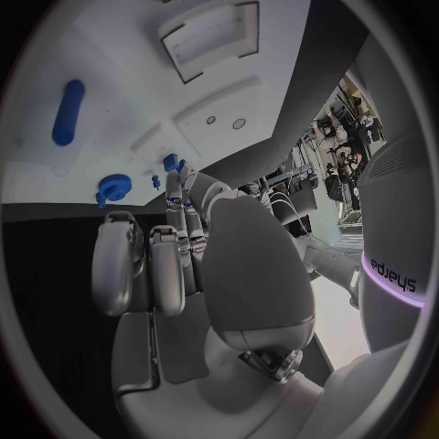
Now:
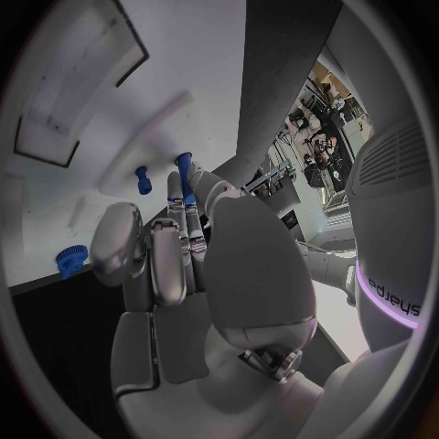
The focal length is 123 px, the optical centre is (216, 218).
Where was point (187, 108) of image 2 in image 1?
[254, 87]
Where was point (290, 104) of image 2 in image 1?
[319, 107]
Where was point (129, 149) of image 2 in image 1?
[211, 99]
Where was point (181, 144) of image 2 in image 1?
[241, 112]
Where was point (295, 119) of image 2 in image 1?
[323, 126]
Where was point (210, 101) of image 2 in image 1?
[268, 88]
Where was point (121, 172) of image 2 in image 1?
[197, 115]
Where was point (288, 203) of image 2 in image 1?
[305, 207]
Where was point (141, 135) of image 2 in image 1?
[223, 93]
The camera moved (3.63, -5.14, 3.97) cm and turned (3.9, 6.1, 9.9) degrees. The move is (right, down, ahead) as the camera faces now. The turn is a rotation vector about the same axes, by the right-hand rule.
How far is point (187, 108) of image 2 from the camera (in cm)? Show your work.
Match in image 1: (254, 87)
Lens distortion: too large to triangulate
Depth by eye ≈ 8.7 cm
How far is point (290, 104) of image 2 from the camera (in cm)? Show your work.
Match in image 1: (319, 107)
Lens distortion: too large to triangulate
Depth by eye ≈ 16.3 cm
